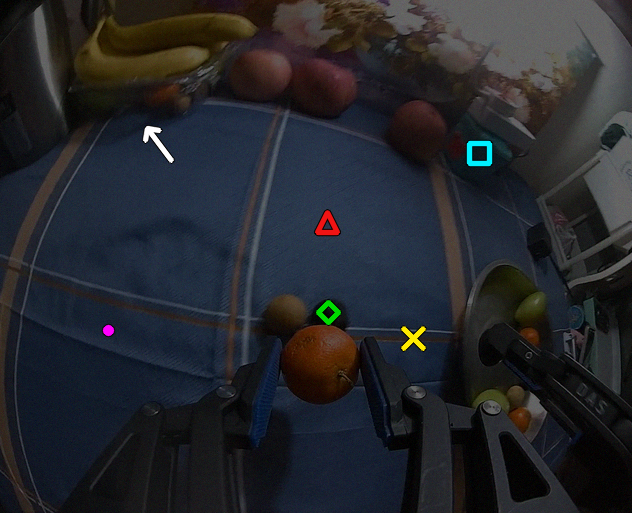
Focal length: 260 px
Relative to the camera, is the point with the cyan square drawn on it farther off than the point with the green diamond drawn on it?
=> yes
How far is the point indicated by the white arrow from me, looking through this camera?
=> about 200 mm
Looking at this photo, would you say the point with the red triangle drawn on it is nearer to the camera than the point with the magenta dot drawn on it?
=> no
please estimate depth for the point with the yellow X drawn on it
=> about 199 mm
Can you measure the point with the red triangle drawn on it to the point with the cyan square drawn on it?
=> about 263 mm
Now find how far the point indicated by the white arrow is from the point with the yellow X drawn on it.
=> about 324 mm
